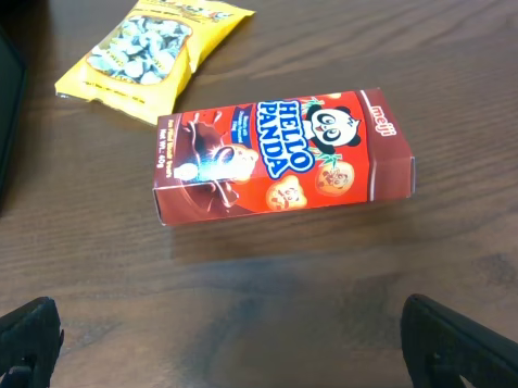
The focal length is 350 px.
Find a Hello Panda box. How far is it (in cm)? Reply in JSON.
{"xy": [304, 152], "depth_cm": 19.1}
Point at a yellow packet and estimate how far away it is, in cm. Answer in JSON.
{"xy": [133, 74], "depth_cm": 27.9}
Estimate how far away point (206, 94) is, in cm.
28.8
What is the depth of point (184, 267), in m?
0.21
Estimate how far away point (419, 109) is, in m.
0.25
